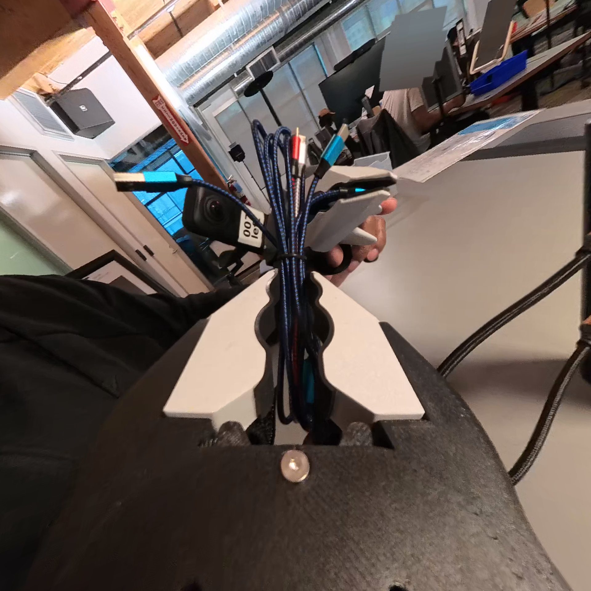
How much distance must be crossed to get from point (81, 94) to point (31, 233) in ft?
8.747

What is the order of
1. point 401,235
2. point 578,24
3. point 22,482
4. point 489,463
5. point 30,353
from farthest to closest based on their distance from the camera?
point 578,24, point 401,235, point 30,353, point 22,482, point 489,463

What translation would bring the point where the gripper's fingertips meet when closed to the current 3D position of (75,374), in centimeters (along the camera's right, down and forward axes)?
(-22.4, 9.4, 10.1)

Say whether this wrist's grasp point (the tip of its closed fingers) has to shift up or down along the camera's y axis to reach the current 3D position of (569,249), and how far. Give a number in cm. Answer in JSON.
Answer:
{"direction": "up", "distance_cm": 3.4}

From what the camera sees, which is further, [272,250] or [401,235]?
[401,235]

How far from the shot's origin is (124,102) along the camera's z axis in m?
3.437

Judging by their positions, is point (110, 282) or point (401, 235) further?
point (110, 282)

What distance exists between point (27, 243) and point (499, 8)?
13.493 ft

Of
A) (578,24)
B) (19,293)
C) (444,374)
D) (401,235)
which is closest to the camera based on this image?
(444,374)

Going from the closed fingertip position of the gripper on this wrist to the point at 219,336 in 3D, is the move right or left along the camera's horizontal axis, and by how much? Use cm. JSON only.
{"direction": "left", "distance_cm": 2.6}

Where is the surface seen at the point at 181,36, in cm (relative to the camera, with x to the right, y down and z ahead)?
(-183.7, -418.3, 400.4)

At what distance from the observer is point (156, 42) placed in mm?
3858

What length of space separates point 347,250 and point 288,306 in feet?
0.345

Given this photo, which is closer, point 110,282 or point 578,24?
point 110,282

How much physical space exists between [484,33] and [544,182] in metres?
2.975

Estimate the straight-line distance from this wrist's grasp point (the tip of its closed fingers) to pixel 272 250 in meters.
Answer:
0.099

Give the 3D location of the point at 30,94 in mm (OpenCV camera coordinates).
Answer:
(-2986, -2264, 2799)

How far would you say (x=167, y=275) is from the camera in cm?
328.8

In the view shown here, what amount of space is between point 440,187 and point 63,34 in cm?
353.7

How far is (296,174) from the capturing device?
0.453 feet

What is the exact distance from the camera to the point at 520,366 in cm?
19.8

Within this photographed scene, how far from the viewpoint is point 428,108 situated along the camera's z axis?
1.824 m

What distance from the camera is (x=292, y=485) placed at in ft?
0.159

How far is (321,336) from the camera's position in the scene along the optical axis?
10.4 centimetres

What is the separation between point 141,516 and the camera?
43 mm

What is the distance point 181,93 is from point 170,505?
5807mm

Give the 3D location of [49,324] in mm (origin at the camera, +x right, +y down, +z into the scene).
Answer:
(-268, 32, 269)
